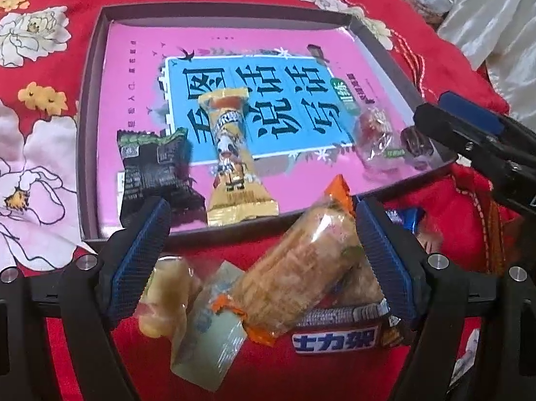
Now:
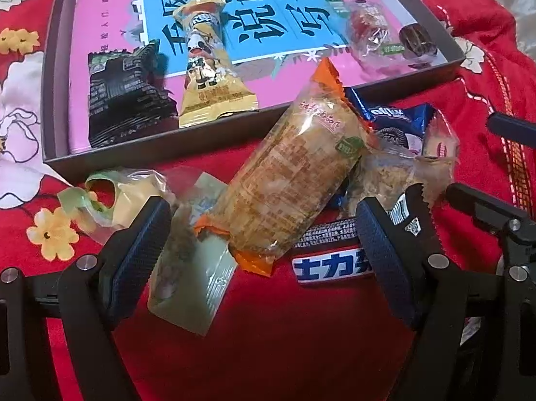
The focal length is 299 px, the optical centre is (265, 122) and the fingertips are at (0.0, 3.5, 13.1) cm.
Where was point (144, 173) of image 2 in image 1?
[173, 259]
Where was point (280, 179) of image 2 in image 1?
[292, 275]
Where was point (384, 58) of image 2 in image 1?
[386, 160]
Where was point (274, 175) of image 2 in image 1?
[288, 271]
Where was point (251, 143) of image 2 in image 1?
[268, 240]
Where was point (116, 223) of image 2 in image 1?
[149, 301]
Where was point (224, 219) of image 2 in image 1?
[242, 302]
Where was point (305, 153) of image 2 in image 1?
[316, 257]
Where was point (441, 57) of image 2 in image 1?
[436, 156]
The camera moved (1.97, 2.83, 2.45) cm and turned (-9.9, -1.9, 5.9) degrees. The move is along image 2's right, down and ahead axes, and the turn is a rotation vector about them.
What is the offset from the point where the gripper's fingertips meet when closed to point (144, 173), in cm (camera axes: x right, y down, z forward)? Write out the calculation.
In image 1: (173, 259)
Lens distortion: large, but it has little effect on this depth
Corrected for the turn = (173, 259) rotated by (9.9, 1.9, -5.9) degrees = (200, 207)
Disparity in x = 200 − 144 = 56 px
Pixels from centre = 200 − 265 = -65 px
Depth = (focal length × move right − pixels from centre × move ahead) / disparity = (299 × 1.97 − (-65) × 2.45) / 56 = (589.03 − (-159.25)) / 56 = 748.28 / 56 = 13.4 cm
Right of the camera ≈ -5.9 cm
Down from the camera ≈ 2.5 cm
From the fingertips = (right, down, depth) − fingertips = (-5.9, 2.5, 13.4) − (0.0, 3.5, 13.1) = (-5.9, -1.0, 0.3) cm
Between the fingers? no
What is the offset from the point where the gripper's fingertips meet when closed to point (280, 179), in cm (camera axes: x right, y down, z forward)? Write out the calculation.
In image 1: (292, 275)
Lens distortion: too large to triangulate
Estimated depth ≈ 12.8 cm
Right of the camera = (x − centre x) × depth / focal length = (280 − 265) × 12.8 / 299 = 0.6 cm
Down from the camera = (y − centre y) × depth / focal length = (179 − 122) × 12.8 / 299 = 2.4 cm
From the fingertips = (right, down, depth) − fingertips = (0.6, 2.4, 12.8) − (0.0, 3.5, 13.1) = (0.6, -1.1, -0.3) cm
Between the fingers? maybe
